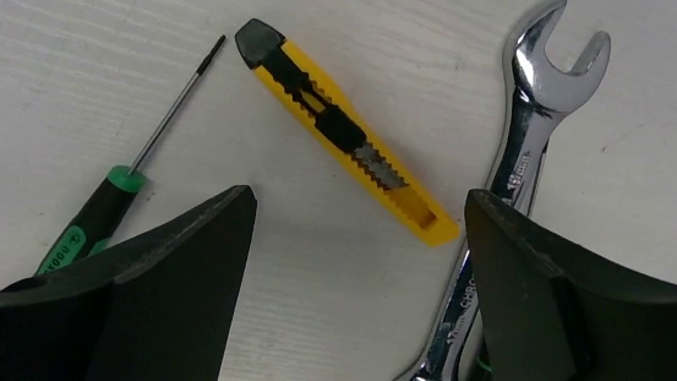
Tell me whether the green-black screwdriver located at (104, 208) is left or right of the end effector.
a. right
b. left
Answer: b.
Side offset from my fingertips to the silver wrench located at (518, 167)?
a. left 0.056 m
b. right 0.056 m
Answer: b.
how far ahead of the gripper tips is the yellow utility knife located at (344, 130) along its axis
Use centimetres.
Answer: 1.5 cm
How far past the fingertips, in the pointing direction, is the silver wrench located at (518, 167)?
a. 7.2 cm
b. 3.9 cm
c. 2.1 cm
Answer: c.
